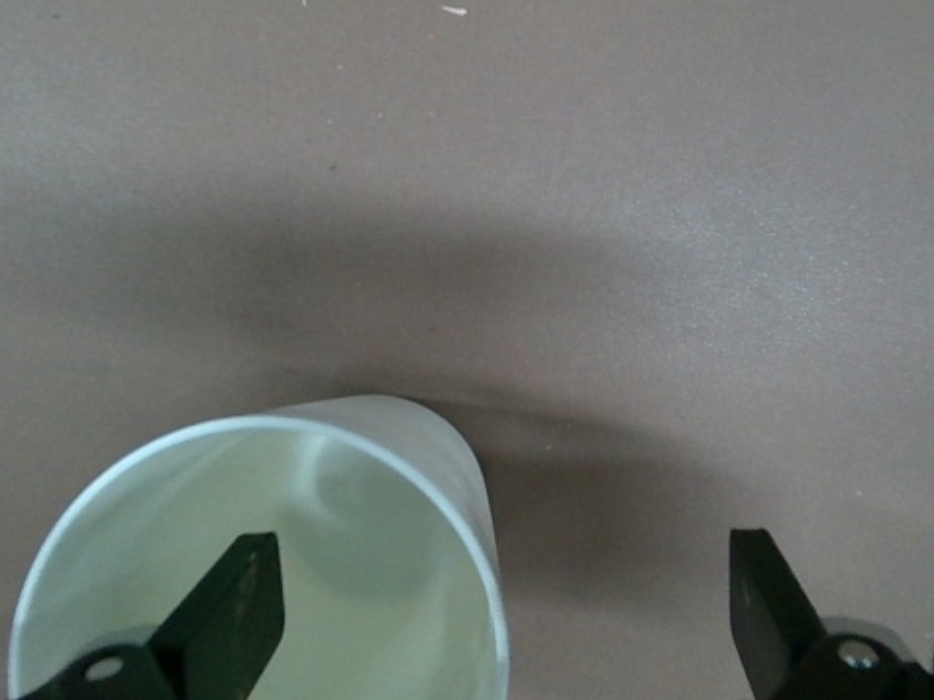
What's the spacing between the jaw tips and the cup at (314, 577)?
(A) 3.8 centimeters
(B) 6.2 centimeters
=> B
